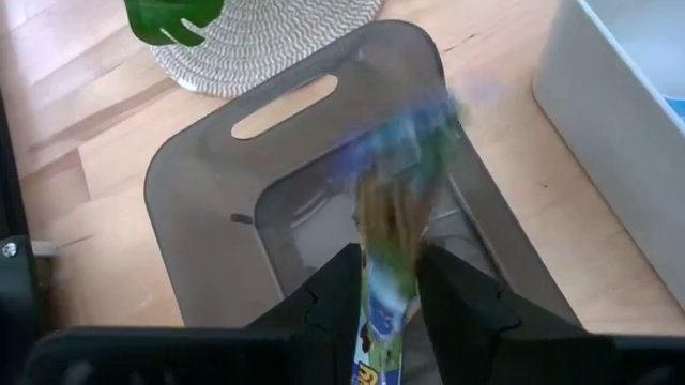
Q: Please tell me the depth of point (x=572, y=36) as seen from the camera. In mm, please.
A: Roughly 144 millimeters from the viewpoint.
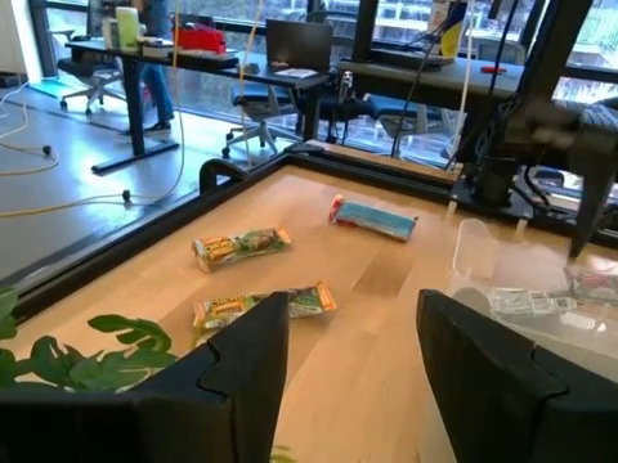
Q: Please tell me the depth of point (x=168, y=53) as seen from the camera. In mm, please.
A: Roughly 2200 millimeters from the viewpoint.
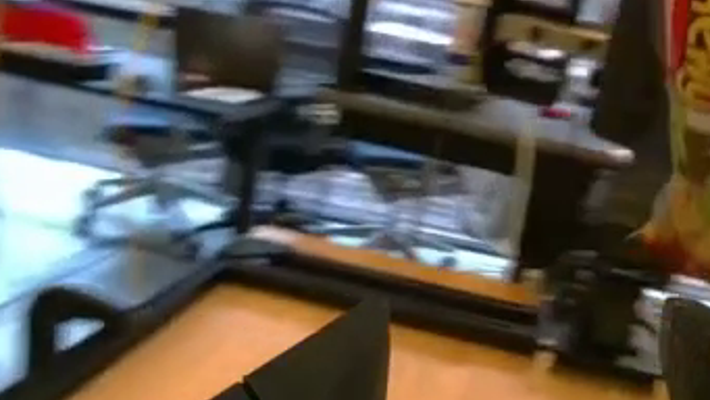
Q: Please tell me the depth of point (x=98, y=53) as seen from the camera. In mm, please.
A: Roughly 2229 millimeters from the viewpoint.
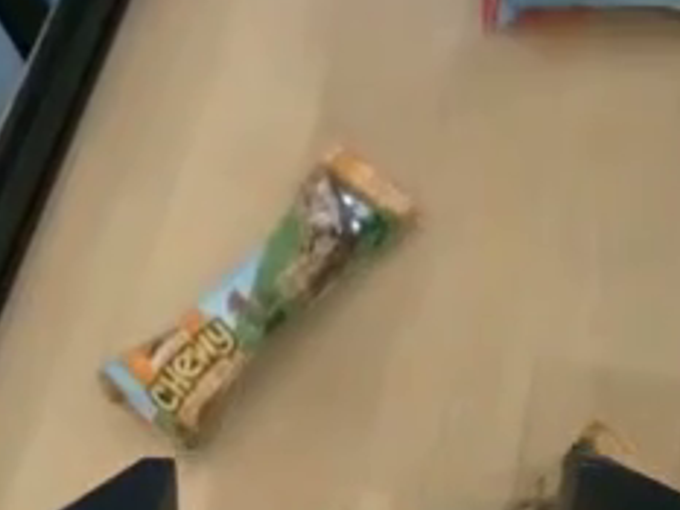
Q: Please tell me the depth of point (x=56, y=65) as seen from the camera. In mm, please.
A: Roughly 396 millimeters from the viewpoint.
